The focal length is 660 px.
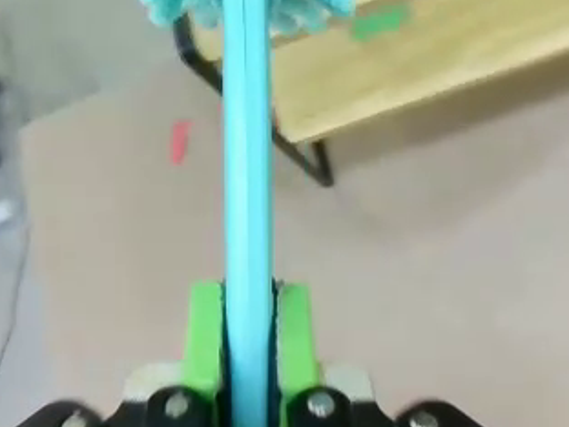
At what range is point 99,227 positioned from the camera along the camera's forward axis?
0.76 m

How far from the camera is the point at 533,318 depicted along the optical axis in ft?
1.99

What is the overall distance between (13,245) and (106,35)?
686 millimetres

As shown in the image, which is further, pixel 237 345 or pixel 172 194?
pixel 172 194

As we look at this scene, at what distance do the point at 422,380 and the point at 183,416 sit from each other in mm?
561

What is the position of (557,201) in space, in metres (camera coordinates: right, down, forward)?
(0.269, -0.007, 0.618)

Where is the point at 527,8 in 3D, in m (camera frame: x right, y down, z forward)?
(0.200, -0.161, 0.493)

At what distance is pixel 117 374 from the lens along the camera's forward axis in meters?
0.72

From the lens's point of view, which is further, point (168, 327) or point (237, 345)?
point (168, 327)

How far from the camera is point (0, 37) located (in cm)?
201.8

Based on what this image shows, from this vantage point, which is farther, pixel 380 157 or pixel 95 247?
pixel 95 247

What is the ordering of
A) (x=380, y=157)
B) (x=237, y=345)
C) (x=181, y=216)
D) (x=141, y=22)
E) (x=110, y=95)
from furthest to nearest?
(x=141, y=22), (x=110, y=95), (x=181, y=216), (x=380, y=157), (x=237, y=345)

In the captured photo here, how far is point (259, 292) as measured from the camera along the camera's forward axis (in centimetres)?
13.0

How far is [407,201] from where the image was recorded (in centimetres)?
66.1

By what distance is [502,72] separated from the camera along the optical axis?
49.5 cm

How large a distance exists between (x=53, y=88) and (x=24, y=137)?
3.875ft

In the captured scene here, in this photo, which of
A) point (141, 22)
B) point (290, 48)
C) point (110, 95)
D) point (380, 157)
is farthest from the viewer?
point (141, 22)

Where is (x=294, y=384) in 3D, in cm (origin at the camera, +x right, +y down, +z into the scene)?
(0.2, 3.1, 11.6)

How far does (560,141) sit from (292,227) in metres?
0.29

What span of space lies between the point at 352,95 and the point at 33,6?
1813 mm

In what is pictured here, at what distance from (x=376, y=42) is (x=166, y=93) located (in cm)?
32.1

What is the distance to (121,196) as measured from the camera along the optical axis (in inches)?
29.84

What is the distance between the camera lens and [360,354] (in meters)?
0.65
